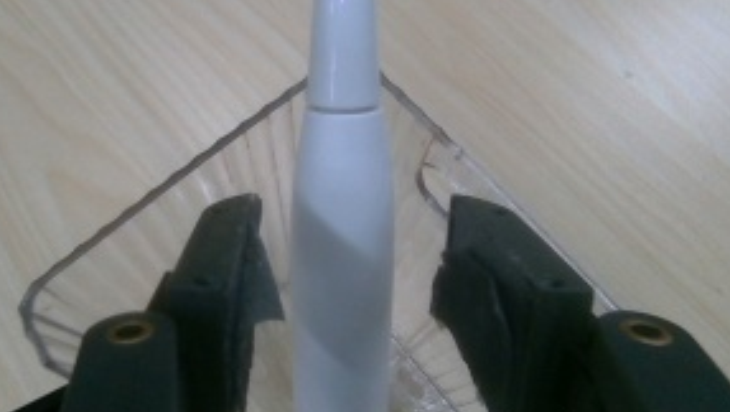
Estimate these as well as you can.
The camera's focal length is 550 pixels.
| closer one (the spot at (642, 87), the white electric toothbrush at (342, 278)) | the white electric toothbrush at (342, 278) |
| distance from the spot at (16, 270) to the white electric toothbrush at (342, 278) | 7.0 in |
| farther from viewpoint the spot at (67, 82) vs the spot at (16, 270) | the spot at (67, 82) |
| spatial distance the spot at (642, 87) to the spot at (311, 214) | 9.2 in |
